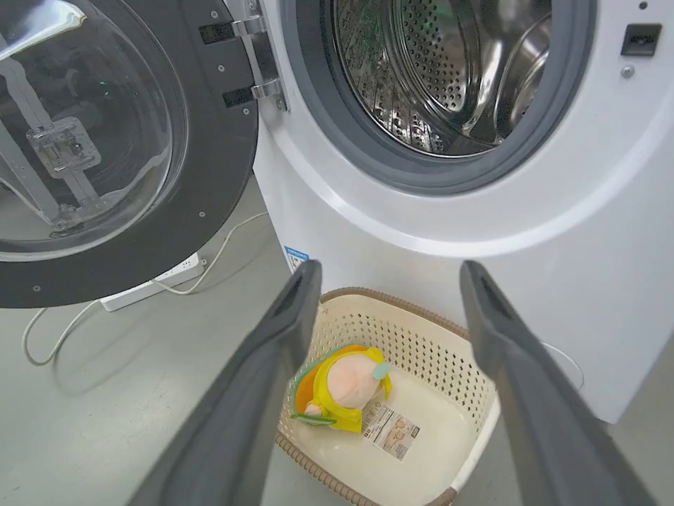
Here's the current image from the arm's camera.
Depth-wise, how much farther is the spot at (x=284, y=117) than the spot at (x=61, y=36)? 17 cm.
Depth-wise, how much farther is the spot at (x=167, y=398) than the spot at (x=287, y=20)? 25 cm.
Depth-wise, how much farther is the spot at (x=200, y=346) than the spot at (x=640, y=117)? 51 cm.
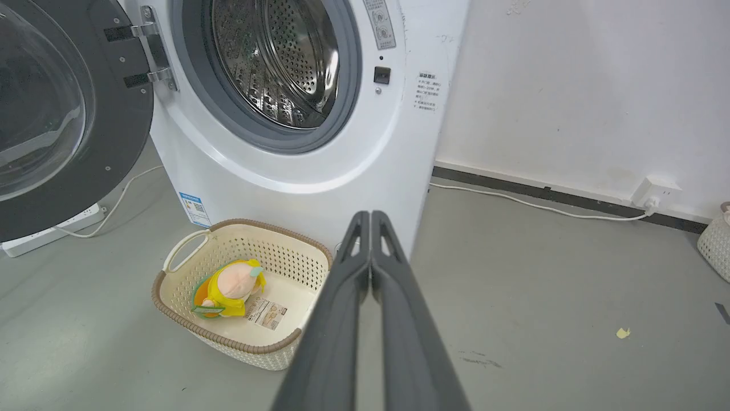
Depth-wise, how much farther is the spot at (x=569, y=133) than the spot at (x=162, y=284)? 32 cm.
Depth-wise, how much farther is the spot at (x=175, y=42) than the spot at (x=456, y=39)? 15 cm.
Depth-wise, how much farther is the spot at (x=55, y=261) than the spot at (x=284, y=352)? 26 cm.
